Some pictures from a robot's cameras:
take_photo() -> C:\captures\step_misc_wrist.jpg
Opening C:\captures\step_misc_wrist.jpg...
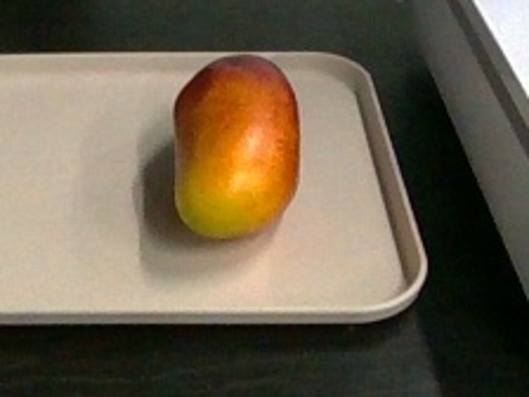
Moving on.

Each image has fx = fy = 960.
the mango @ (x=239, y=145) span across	0.057 m
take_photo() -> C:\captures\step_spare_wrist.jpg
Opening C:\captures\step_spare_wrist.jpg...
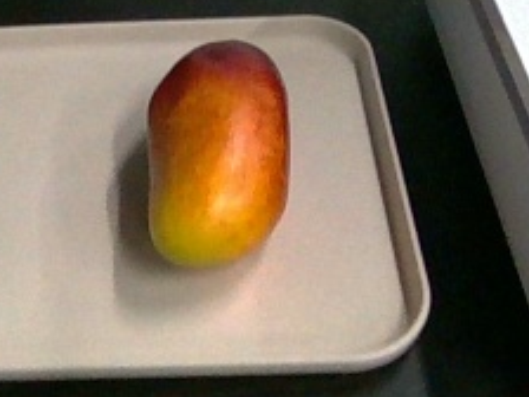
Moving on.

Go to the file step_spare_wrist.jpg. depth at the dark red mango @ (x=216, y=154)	0.375 m
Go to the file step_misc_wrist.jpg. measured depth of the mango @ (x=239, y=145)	0.421 m
